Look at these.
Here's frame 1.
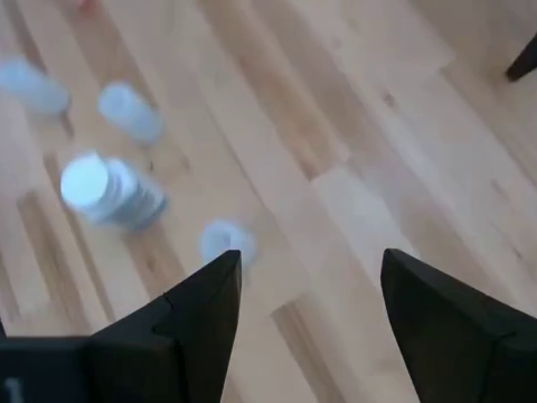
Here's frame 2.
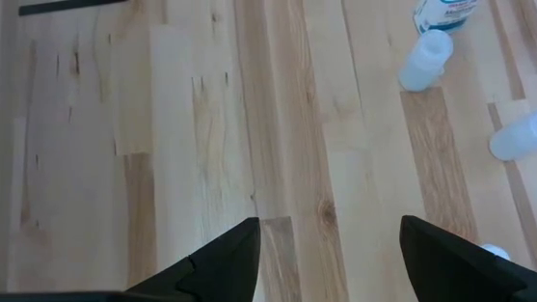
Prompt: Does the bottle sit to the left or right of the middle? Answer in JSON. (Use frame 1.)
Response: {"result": "left"}

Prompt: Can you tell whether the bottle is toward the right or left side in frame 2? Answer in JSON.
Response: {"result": "right"}

